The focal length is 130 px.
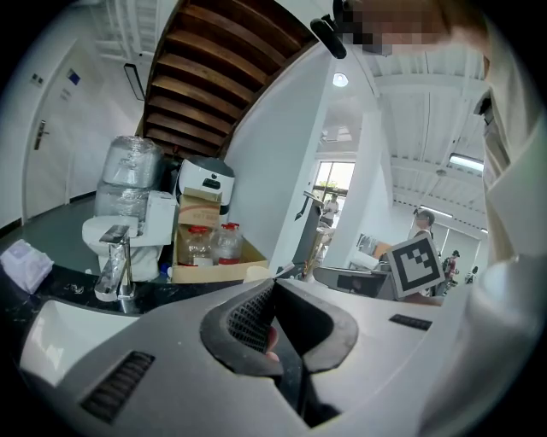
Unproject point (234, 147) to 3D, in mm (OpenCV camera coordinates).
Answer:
(-615, -1113, 1858)

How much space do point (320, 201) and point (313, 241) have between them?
49.2 cm

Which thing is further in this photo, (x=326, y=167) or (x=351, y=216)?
(x=326, y=167)

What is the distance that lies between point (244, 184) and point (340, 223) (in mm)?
1164

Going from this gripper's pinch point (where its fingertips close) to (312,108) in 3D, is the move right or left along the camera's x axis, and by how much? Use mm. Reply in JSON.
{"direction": "right", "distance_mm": 284}

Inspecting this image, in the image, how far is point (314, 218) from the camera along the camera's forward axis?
147.3cm

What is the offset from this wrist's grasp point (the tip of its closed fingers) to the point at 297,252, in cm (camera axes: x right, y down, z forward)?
(25.6, 34.1, 129.9)

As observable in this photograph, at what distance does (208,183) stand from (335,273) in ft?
3.967

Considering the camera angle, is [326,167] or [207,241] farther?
[326,167]

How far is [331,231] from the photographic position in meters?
2.127

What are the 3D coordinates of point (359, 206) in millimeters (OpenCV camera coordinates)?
(926, -120, 1243)

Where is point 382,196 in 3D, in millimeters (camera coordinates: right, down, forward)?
(4162, -786, 4055)

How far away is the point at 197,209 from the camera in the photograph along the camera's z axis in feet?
2.965

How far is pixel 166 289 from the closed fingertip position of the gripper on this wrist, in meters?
0.388

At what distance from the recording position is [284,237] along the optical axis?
2.885ft

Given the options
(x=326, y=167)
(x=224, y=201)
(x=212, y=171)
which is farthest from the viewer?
(x=326, y=167)

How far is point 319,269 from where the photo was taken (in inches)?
8.28

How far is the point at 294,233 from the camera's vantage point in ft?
4.326

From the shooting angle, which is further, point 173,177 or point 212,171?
point 173,177

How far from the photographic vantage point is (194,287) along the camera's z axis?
340 millimetres

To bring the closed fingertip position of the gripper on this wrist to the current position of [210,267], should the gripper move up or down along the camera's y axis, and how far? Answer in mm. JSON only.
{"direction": "down", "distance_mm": 205}

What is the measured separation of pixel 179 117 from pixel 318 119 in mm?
1831

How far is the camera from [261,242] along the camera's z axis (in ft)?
3.209

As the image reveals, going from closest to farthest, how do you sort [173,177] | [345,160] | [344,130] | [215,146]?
1. [173,177]
2. [215,146]
3. [344,130]
4. [345,160]

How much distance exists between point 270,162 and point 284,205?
444 millimetres

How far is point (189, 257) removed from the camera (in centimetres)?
80.2

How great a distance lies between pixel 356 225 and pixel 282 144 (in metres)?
1.097
